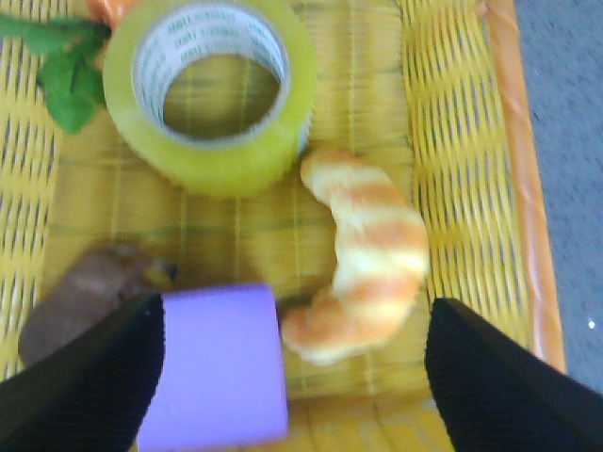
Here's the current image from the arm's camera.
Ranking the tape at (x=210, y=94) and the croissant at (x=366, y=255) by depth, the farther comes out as the tape.
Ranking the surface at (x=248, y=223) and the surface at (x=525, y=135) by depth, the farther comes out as the surface at (x=248, y=223).
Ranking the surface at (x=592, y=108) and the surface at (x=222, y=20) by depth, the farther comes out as the surface at (x=592, y=108).
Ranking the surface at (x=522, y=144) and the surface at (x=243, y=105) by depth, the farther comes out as the surface at (x=243, y=105).
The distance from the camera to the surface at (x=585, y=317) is 0.280 meters.
